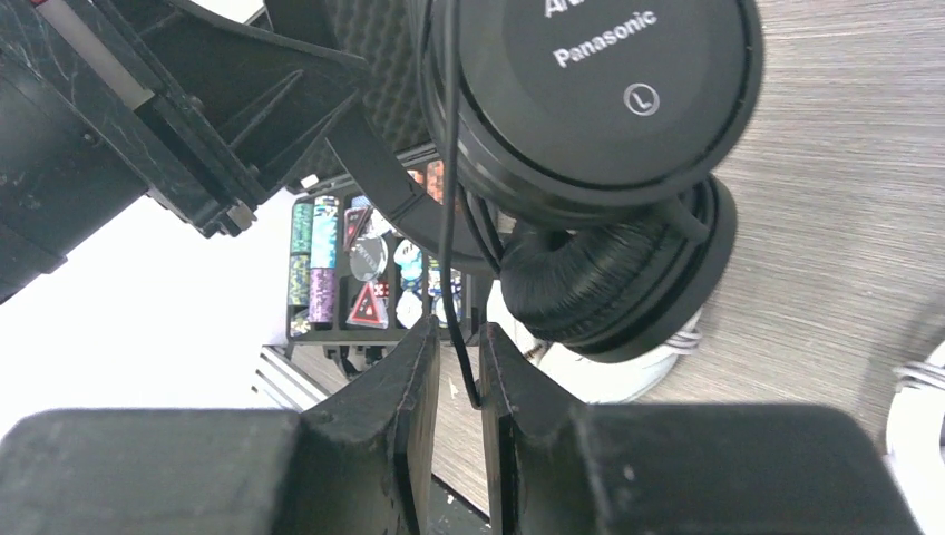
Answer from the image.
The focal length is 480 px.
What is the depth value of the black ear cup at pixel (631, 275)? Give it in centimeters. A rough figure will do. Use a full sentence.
In camera coordinates, the black ear cup at pixel (631, 275) has a depth of 11 centimetres.
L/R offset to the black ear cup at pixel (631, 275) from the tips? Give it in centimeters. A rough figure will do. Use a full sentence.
Taken left-right from the claw, the black ear cup at pixel (631, 275) is located 4 centimetres right.
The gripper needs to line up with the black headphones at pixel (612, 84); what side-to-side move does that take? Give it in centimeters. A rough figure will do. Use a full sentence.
In the left-right direction, the black headphones at pixel (612, 84) are displaced from the claw by 3 centimetres right.
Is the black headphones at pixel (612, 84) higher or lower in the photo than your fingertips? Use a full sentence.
In the photo, the black headphones at pixel (612, 84) appears higher than the fingertips.
